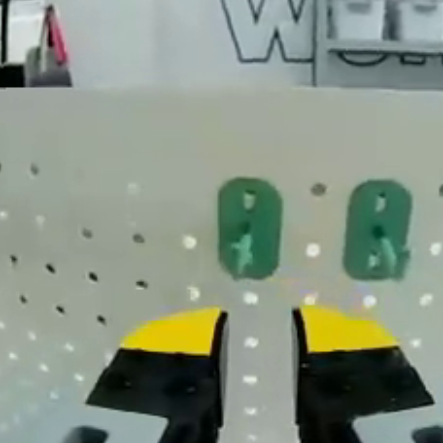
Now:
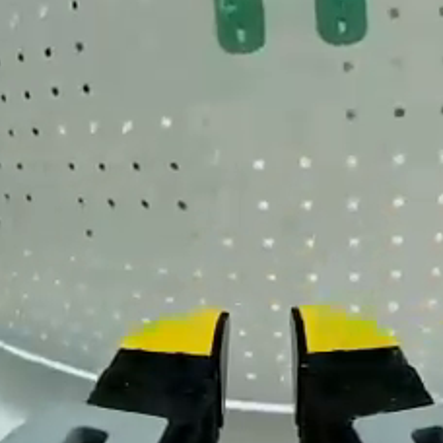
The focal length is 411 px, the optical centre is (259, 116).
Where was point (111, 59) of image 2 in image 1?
[84, 252]
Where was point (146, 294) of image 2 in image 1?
out of view
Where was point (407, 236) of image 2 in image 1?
hidden
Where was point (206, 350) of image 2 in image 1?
on the gripper
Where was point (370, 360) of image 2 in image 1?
on the gripper
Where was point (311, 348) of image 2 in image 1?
on the gripper
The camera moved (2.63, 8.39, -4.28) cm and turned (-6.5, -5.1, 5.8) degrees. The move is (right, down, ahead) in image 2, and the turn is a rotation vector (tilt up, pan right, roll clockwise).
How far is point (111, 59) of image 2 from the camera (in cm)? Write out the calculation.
Same point in image 1: (84, 252)
Lens distortion: too large to triangulate
Depth ~ 22.8 cm
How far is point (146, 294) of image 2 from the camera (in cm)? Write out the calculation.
Same point in image 1: out of view, so can't triangulate
Depth ~ 27.1 cm
